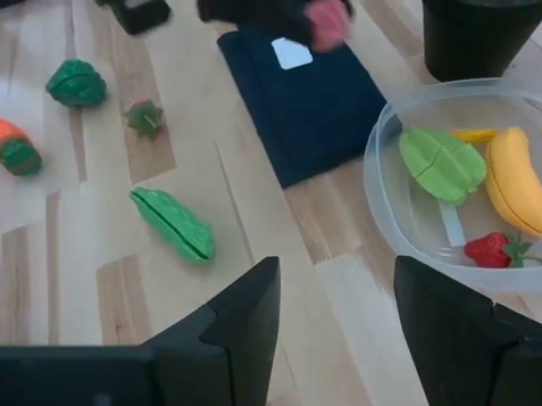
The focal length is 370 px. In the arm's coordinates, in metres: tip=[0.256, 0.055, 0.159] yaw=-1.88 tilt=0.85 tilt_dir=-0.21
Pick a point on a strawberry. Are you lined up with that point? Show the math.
Strawberry: pixel (489, 247)
Going straight down, the gripper lands at: (345, 349)
Gap right in the image: about 0.105 m
Gap up in the image: about 0.064 m
Image right, in the arm's axes = (cos(yaw), sin(yaw)) = (cos(-1.88), sin(-1.88)) = (-0.304, -0.953)
Image up, in the arm's axes = (-sin(yaw), cos(yaw)) = (0.953, -0.304)
Move = gap right * image right + gap up * image up = 0.105 * (-0.304, -0.953) + 0.064 * (0.953, -0.304) = (0.029, -0.120) m
New position = tip + move = (0.256, 0.055) + (0.029, -0.120) = (0.285, -0.065) m
Length of the move = sqrt(0.029^2 + (-0.120)^2) = 0.123 m
Lined up (within 0.02 m)? 0.123 >= 0.02, so no
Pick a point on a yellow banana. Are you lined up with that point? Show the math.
Yellow banana: pixel (518, 181)
Going straight down, the gripper lands at: (345, 349)
Gap right in the image: about 0.136 m
Gap up in the image: about 0.114 m
Image right, in the arm's axes = (cos(yaw), sin(yaw)) = (cos(-1.88), sin(-1.88)) = (-0.304, -0.953)
Image up, in the arm's axes = (-sin(yaw), cos(yaw)) = (0.953, -0.304)
Move = gap right * image right + gap up * image up = 0.136 * (-0.304, -0.953) + 0.114 * (0.953, -0.304) = (0.067, -0.164) m
New position = tip + move = (0.256, 0.055) + (0.067, -0.164) = (0.323, -0.109) m
Length of the move = sqrt(0.067^2 + (-0.164)^2) = 0.177 m
Lined up (within 0.02 m)? 0.177 >= 0.02, so no
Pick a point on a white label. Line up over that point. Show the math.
White label: pixel (292, 54)
Going straight down, the gripper lands at: (345, 349)
Gap right in the image: about -0.045 m
Gap up in the image: about 0.306 m
Image right, in the arm's axes = (cos(yaw), sin(yaw)) = (cos(-1.88), sin(-1.88)) = (-0.304, -0.953)
Image up, in the arm's axes = (-sin(yaw), cos(yaw)) = (0.953, -0.304)
Move = gap right * image right + gap up * image up = -0.045 * (-0.304, -0.953) + 0.306 * (0.953, -0.304) = (0.305, -0.050) m
New position = tip + move = (0.256, 0.055) + (0.305, -0.050) = (0.561, 0.005) m
Length of the move = sqrt(0.305^2 + (-0.050)^2) = 0.309 m
Lined up to begin with (within 0.02 m)? 0.309 >= 0.02, so no
